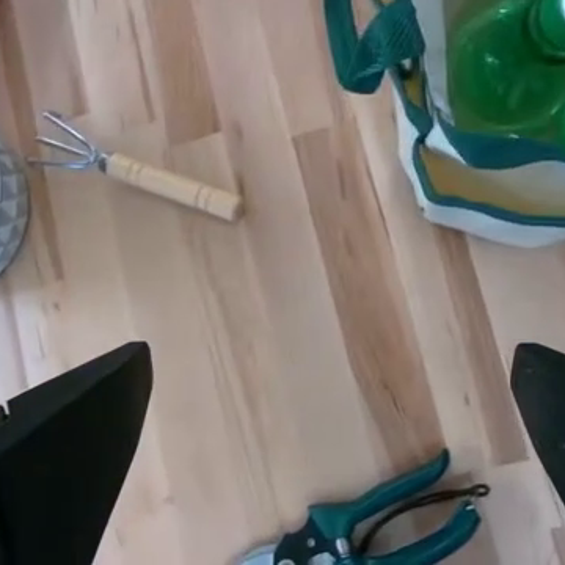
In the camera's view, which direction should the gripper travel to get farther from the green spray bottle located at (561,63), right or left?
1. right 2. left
2.
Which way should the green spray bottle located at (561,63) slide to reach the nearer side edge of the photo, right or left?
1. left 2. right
2.
